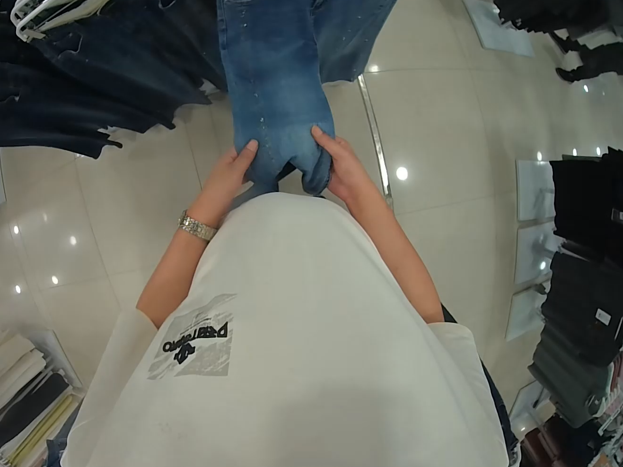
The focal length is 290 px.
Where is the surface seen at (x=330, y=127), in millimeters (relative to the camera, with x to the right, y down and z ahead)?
(37, -178, 465)

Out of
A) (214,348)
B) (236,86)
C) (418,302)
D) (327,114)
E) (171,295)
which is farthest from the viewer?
(236,86)

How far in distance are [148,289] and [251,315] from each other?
0.242 m

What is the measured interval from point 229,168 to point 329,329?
305 millimetres

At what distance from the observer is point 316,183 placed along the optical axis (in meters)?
0.506

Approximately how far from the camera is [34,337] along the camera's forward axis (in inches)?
52.77

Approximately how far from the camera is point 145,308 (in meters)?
0.369

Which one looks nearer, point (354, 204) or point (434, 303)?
point (434, 303)

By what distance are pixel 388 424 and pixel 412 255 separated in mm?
311

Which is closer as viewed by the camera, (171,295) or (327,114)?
(171,295)

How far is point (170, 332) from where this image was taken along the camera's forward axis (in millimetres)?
251

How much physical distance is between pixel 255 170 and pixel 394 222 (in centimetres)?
24.8

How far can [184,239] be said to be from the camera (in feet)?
1.346

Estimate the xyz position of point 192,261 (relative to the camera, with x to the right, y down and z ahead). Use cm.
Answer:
(-17.8, 4.3, 40.8)

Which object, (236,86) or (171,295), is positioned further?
(236,86)

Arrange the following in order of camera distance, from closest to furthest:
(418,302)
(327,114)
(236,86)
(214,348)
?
(214,348)
(418,302)
(327,114)
(236,86)

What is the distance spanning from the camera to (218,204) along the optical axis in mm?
427

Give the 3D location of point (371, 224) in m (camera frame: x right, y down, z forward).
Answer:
(0.100, -0.014, 0.469)

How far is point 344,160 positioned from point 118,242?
1538mm

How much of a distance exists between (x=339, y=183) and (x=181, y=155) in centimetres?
122.8

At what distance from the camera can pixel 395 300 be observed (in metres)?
0.303

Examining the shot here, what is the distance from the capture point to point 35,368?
1.131 m

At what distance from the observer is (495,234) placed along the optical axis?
1.785 m
